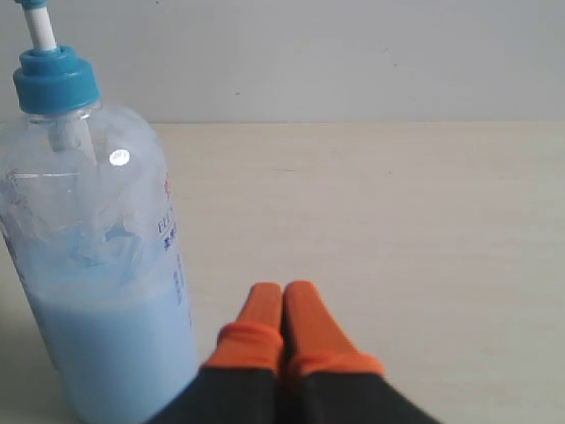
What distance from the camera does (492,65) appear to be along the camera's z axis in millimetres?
631

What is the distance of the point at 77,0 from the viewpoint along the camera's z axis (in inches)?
24.73

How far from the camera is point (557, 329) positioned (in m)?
0.374

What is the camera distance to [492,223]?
485 mm

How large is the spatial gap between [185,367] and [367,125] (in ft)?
1.494

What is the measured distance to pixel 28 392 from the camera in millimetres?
345

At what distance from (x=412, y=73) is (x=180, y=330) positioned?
479 millimetres

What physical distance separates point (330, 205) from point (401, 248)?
0.094m

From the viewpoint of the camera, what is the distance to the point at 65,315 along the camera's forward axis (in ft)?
0.873

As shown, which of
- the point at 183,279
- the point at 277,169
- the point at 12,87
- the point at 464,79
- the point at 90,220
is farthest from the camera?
the point at 12,87

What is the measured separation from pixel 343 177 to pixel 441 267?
0.174m

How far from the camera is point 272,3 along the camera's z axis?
0.608 metres

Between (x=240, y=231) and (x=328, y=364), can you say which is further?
(x=240, y=231)

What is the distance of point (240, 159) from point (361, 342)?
1.018ft

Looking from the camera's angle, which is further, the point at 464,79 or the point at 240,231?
the point at 464,79

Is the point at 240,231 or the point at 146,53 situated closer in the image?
the point at 240,231

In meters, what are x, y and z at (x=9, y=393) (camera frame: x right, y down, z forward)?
(-0.183, 0.121, 0.345)

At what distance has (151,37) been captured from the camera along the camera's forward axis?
25.50 inches

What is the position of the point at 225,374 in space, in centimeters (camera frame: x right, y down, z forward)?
(-0.9, 2.5, 8.0)

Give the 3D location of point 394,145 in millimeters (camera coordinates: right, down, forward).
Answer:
(142, -85, 633)

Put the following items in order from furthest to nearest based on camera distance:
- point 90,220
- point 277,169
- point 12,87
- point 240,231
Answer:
point 12,87 → point 277,169 → point 240,231 → point 90,220

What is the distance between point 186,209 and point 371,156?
0.236 meters

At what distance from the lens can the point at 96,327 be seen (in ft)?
0.883
